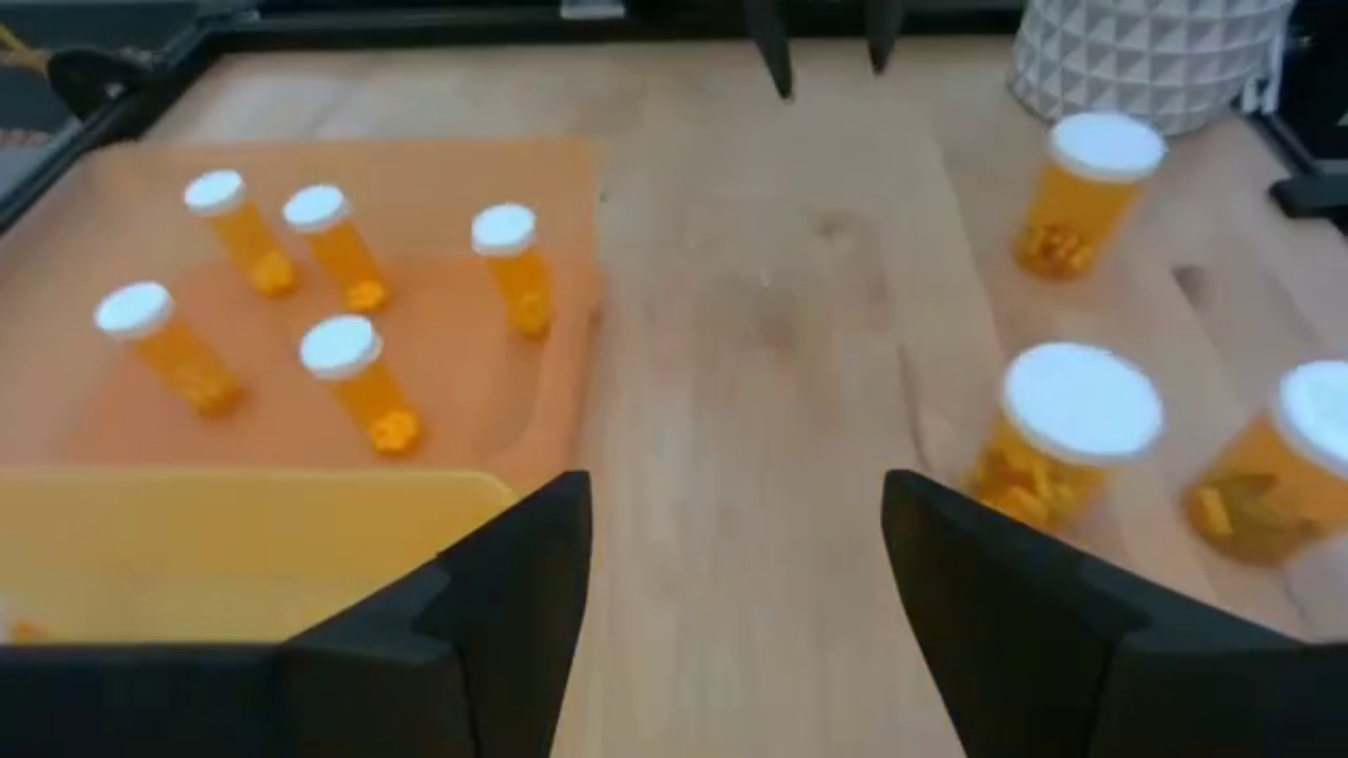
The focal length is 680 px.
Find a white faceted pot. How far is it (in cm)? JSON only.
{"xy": [1148, 60], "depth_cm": 36.2}
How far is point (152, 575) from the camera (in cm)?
26.0
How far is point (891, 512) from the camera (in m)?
0.104
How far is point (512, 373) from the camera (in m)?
0.314
